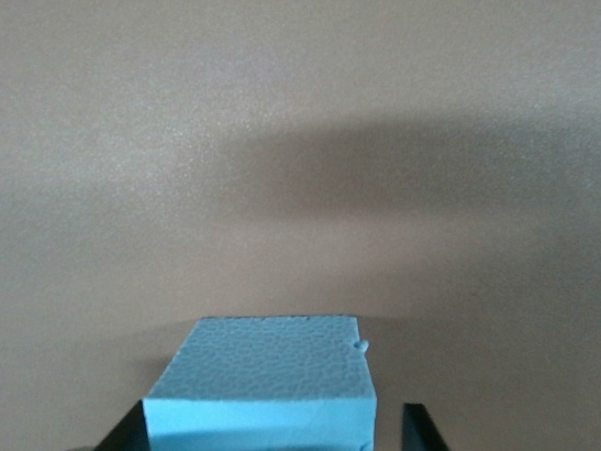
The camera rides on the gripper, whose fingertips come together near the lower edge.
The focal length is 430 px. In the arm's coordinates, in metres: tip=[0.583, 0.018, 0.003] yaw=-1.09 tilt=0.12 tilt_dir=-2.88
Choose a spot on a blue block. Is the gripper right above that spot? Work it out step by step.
Blue block: at (262, 374)
Where the gripper would land: (282, 429)
Gap right in the picture ≈ 0.000 m
Gap up in the picture ≈ 0.043 m
Picture right, in the arm's axes = (cos(yaw), sin(yaw)) = (cos(-1.09), sin(-1.09)) = (0.462, -0.887)
Picture up, in the arm's axes = (-sin(yaw), cos(yaw)) = (0.887, 0.462)
Move = gap right × picture right + gap up × picture up = 0.000 × (0.462, -0.887) + 0.043 × (0.887, 0.462) = (0.038, 0.020) m
Goal = tip + move = (0.583, 0.018) + (0.038, 0.020) = (0.621, 0.038) m
Distance to move = √(0.038² + 0.020²) = 0.043 m
Lined up (within 0.02 m)? 0.043 ≥ 0.02, so no
